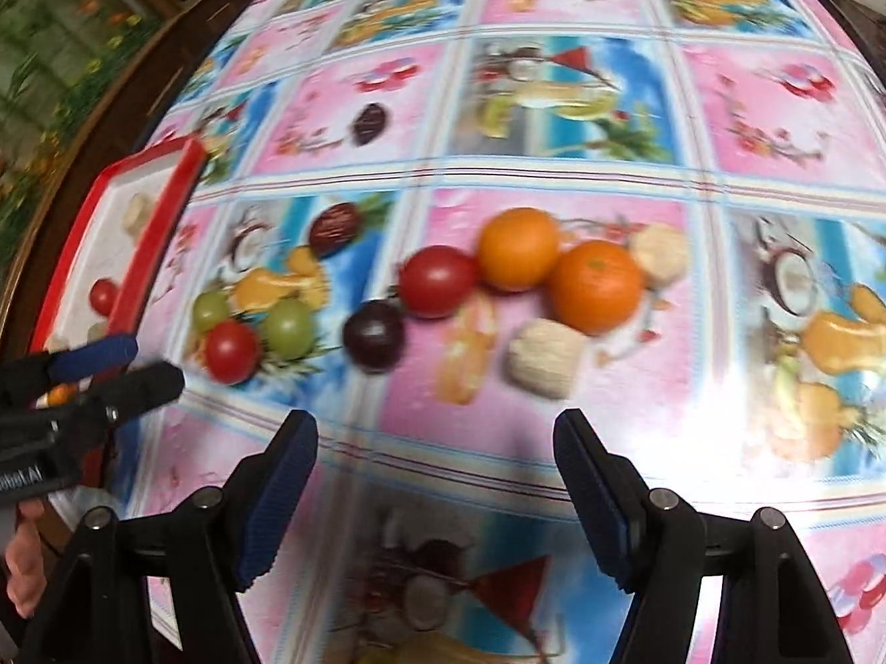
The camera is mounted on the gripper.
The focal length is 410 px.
Operator: Suppose wrapping paper unrolled sideways across the frame reached the red tomato at (436, 281) first and the orange at (594, 284) second. Which edge, left or right, did it start at?
Robot: Left.
Operator: Which side of the red tomato at (436, 281) would I tap, left or right as seen in the image, to move it closer to the orange at (594, 284)?
Robot: Left.
